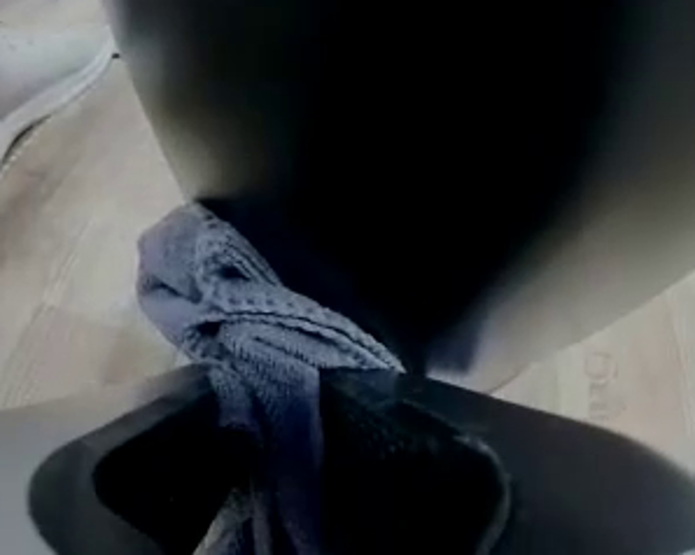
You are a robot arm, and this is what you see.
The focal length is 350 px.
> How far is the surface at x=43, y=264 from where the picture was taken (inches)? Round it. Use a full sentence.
The range from the camera to the surface at x=43, y=264 is 7 in.
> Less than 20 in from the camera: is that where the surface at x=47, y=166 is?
Yep
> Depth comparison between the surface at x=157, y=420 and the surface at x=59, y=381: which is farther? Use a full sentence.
Between the surface at x=157, y=420 and the surface at x=59, y=381, the more distant from the lens is the surface at x=59, y=381.
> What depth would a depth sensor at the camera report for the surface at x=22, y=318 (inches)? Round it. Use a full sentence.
The surface at x=22, y=318 lies at roughly 7 in from the camera.
